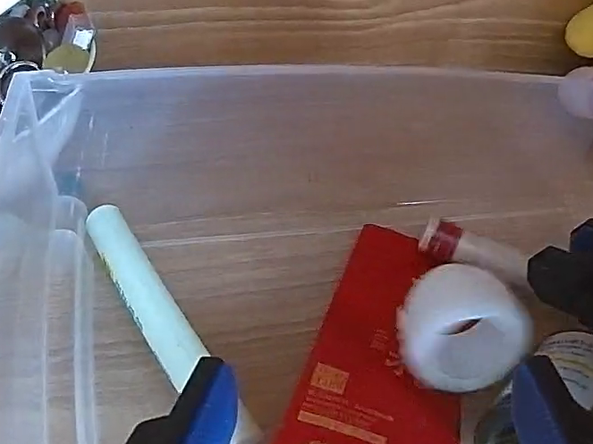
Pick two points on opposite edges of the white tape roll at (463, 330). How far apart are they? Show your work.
Real span: about 4.0 cm
Opposite edges: (414, 375), (505, 285)
Apparent span = sqrt((505 - 414)^2 + (375 - 285)^2) = 128 px
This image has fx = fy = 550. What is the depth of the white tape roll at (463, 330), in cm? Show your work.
Depth = focal length * real span / apparent span = 550 * 4.0 / 128 = 17.2 cm
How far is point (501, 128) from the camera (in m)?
0.23
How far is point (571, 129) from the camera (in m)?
0.25
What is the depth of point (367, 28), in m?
0.30
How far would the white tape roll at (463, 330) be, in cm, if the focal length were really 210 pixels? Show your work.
Depth = focal length * real span / apparent span = 210 * 4.0 / 128 = 6.6 cm
